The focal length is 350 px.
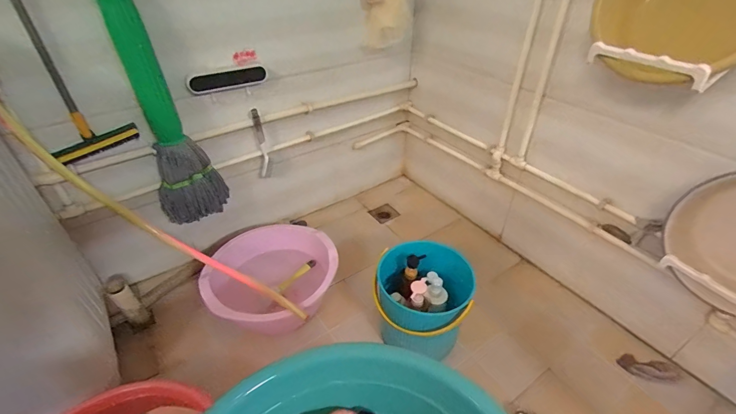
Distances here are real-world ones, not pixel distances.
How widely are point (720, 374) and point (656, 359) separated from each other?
5.27 inches

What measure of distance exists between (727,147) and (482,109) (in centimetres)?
86.8

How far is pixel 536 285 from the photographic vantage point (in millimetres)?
1257

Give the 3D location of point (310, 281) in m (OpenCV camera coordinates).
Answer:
(-0.189, 0.245, 1.167)

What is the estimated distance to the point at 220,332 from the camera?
1092mm

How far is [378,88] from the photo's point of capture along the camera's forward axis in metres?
1.394

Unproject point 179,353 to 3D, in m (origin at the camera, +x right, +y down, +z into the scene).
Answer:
(-0.569, 0.442, 1.069)

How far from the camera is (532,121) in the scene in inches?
42.96

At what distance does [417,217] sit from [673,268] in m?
0.908

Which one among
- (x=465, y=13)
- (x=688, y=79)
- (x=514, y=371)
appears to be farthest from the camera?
(x=465, y=13)

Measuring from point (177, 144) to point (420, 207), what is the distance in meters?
0.995

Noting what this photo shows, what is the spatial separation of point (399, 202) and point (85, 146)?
44.31 inches

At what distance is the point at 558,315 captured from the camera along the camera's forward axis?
1160 mm

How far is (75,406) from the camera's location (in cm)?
75.2

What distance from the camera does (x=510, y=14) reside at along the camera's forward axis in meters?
1.259

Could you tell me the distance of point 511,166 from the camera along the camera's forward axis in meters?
1.205

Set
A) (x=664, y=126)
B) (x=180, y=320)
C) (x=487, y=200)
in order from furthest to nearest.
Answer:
(x=487, y=200) > (x=180, y=320) > (x=664, y=126)

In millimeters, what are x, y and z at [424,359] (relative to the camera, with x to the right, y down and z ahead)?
(75, 200, 466)

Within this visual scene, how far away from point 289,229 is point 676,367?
1.220 metres

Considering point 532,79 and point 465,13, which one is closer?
point 532,79

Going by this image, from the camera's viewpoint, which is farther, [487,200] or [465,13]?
[487,200]

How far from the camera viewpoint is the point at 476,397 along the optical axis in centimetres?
44.7

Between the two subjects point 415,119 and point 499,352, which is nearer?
point 499,352
